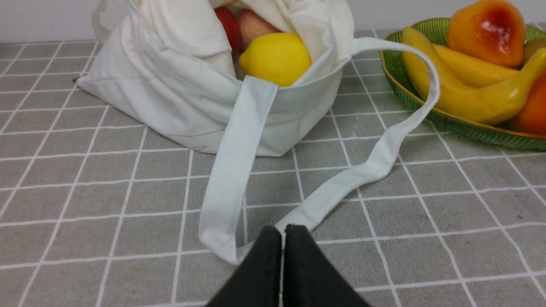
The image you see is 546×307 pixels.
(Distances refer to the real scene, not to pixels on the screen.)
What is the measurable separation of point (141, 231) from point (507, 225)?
0.915 ft

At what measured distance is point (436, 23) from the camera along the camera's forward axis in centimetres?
48.3

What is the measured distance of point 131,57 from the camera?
13.25 inches

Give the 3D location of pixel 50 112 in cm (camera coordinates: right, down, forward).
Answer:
(-23.6, -4.8, 40.7)

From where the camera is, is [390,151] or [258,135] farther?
[390,151]

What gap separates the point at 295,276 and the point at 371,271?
19.6 cm

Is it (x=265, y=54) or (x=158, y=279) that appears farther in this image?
(x=265, y=54)

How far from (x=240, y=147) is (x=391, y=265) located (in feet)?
0.444

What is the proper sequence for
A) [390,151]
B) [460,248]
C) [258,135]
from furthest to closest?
[390,151]
[460,248]
[258,135]

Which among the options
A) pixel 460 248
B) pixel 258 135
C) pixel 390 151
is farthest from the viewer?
pixel 390 151

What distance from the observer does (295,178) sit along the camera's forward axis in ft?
1.093

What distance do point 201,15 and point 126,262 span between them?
0.203 meters

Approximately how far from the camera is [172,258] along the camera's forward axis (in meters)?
0.274

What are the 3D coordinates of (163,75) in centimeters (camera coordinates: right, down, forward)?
(-9.2, -6.9, 32.0)

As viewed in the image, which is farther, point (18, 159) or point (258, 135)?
point (18, 159)

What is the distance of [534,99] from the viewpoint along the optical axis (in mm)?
316

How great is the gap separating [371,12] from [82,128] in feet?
1.368

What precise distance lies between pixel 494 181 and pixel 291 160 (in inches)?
6.87

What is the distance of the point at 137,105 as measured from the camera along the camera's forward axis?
37.0 centimetres

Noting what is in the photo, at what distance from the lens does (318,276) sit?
0.085 metres

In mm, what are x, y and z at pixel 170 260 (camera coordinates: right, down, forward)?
(-74, 72, 273)

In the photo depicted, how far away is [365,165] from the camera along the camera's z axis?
340mm

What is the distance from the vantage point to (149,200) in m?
0.315
